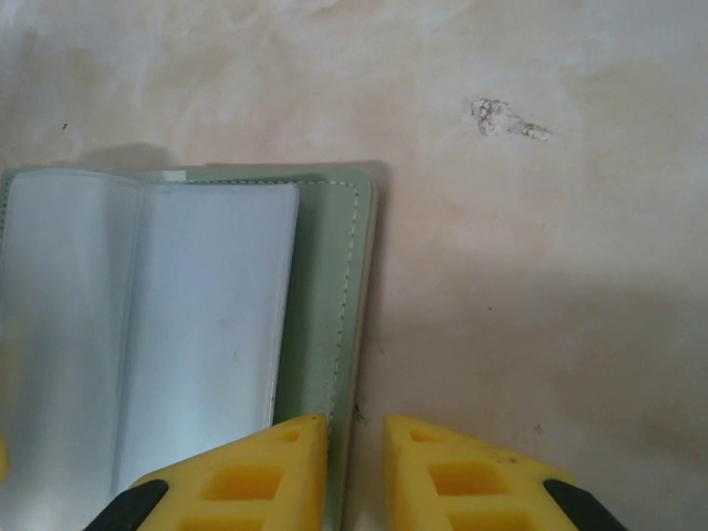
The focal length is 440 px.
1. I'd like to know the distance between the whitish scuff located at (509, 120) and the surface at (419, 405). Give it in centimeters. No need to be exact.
6 cm
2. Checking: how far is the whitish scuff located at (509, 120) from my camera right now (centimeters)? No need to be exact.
9 cm
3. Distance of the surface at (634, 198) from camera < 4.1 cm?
nope
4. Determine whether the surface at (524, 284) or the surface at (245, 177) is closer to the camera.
the surface at (524, 284)
